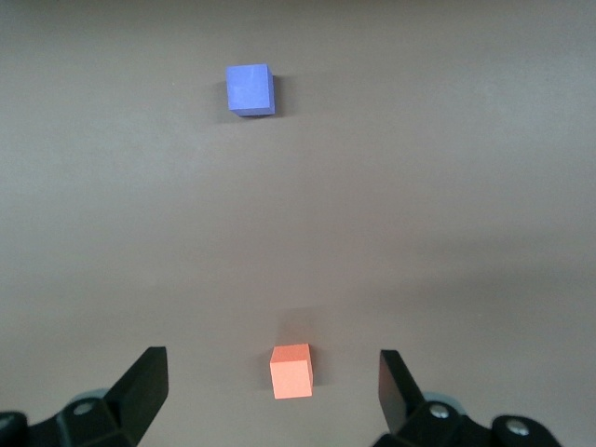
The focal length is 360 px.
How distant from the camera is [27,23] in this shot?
0.567 metres

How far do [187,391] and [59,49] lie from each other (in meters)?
0.617

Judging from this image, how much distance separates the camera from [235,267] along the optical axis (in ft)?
2.008

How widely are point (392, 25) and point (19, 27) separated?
58.7cm

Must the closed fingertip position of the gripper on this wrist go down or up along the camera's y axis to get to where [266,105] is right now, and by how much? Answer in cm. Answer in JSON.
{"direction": "up", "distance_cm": 23.0}

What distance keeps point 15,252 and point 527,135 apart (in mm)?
878

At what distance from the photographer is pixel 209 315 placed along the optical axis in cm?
62.8

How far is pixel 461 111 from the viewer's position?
556mm

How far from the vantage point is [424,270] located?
59.6 cm

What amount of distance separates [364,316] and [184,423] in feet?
1.280

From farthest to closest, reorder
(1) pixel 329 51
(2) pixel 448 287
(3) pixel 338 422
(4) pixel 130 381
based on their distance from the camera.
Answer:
1. (3) pixel 338 422
2. (2) pixel 448 287
3. (1) pixel 329 51
4. (4) pixel 130 381

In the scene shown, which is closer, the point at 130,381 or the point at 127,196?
the point at 130,381

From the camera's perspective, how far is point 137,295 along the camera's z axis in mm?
628

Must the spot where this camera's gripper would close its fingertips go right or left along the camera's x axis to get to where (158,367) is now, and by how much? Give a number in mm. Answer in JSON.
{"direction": "left", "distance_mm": 46}

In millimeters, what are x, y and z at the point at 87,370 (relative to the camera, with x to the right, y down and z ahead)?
(-392, 267, 655)

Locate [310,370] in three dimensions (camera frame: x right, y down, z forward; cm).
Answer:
(1.7, 24.1, 59.6)

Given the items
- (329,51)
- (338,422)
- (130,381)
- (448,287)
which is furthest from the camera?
(338,422)

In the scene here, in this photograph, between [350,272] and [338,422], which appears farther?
[338,422]

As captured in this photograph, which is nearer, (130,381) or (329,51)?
(130,381)

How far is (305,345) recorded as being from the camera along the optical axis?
0.624 m

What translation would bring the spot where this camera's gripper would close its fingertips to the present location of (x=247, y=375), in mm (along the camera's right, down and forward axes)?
(-84, 210, 478)

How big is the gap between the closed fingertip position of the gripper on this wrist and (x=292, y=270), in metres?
0.444

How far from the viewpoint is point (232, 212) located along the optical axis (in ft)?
1.961

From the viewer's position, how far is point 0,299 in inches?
25.25

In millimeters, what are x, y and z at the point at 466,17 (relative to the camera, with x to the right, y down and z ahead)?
(248, -312, 535)

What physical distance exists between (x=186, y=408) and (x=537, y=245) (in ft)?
2.207

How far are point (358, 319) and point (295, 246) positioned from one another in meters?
0.167
